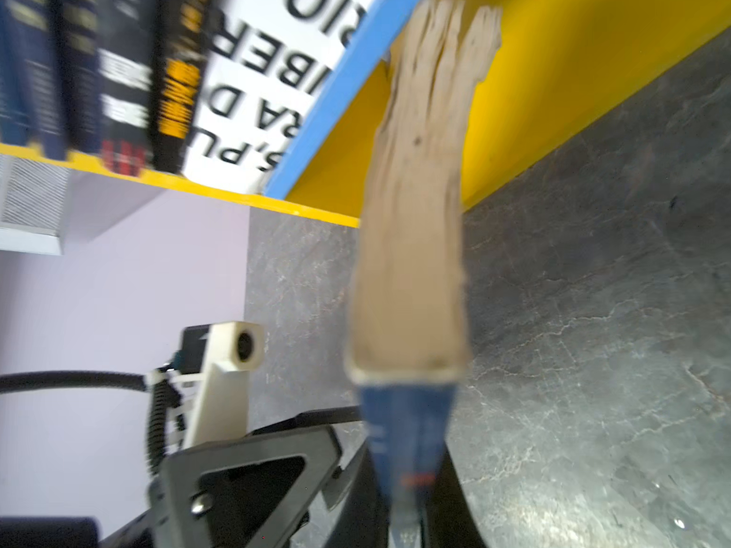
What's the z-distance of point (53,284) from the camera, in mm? Around 621mm.
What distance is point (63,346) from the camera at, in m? Somewhere near 0.618m.
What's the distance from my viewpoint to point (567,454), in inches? It's 6.8in away.
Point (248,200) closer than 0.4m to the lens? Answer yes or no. Yes
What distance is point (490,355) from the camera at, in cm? About 21.7cm.
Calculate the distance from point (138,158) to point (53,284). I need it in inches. About 25.4in apart.
